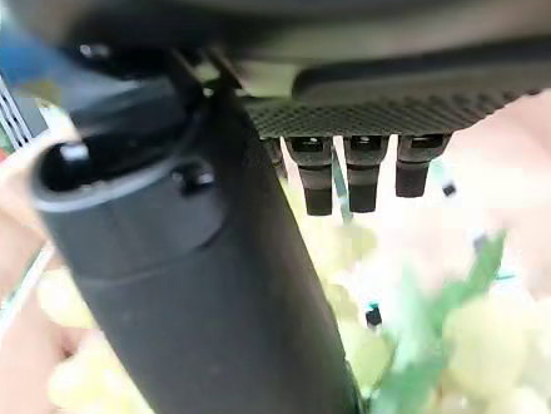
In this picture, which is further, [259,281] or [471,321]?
[471,321]

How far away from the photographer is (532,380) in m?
0.102

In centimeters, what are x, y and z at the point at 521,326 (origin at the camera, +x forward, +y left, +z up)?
(10.7, -7.6, -3.7)

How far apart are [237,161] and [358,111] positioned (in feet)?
0.078

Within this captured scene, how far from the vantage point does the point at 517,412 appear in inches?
3.70

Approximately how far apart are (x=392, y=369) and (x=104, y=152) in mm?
92

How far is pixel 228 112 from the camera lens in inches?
2.40

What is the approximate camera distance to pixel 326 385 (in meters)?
0.079

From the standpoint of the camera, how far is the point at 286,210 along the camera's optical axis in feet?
0.242

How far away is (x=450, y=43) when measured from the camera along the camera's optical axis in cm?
4.9

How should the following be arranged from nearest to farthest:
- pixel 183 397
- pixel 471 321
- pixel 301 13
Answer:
pixel 301 13
pixel 183 397
pixel 471 321

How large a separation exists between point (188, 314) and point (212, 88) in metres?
0.036

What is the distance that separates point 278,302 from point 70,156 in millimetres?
41

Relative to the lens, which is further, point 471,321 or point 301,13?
point 471,321

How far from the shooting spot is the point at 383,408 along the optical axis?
95 millimetres

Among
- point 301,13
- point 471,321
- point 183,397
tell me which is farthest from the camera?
point 471,321

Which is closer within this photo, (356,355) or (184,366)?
(184,366)

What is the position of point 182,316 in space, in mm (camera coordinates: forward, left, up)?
(63, 15, -18)

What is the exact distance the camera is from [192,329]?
64mm

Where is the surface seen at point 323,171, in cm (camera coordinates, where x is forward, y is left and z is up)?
(14.8, -1.9, 1.4)

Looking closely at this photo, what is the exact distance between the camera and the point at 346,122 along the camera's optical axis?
75 mm

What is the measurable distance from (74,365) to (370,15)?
0.193 meters
